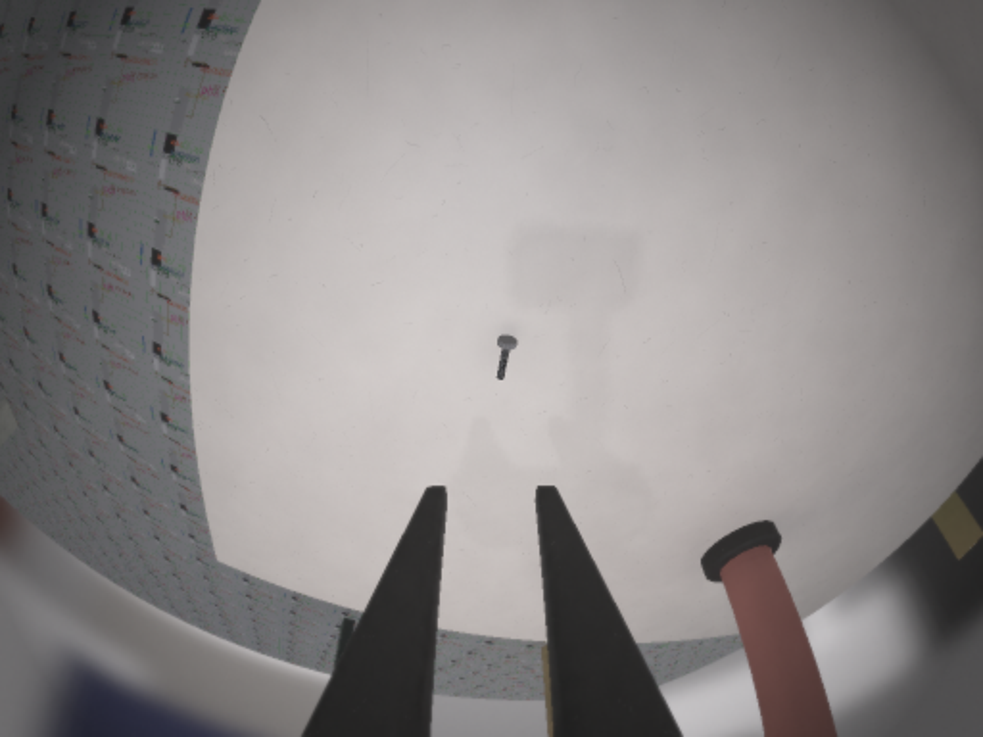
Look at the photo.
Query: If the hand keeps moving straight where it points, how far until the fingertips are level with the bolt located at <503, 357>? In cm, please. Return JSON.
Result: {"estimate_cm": 8}
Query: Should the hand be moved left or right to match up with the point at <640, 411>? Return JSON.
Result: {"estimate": "right"}
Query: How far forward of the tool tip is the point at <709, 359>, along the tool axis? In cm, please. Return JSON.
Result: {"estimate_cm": 8}
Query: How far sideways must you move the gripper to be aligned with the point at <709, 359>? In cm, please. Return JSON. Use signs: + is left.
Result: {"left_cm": -12}
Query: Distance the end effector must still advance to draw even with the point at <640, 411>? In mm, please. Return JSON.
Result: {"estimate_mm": 85}
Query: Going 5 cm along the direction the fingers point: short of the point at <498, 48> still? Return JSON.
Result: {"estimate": true}
